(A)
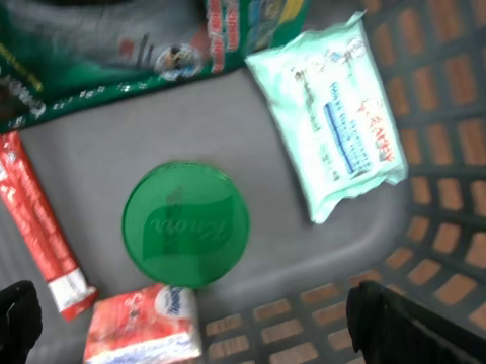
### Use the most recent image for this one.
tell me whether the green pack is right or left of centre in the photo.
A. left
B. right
B. right

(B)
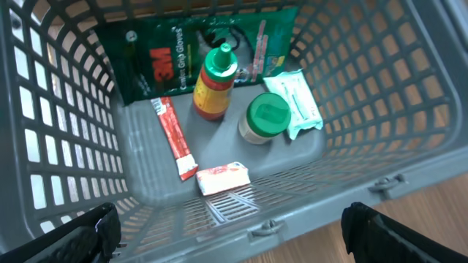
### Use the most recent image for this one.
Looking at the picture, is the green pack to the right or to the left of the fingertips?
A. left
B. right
A. left

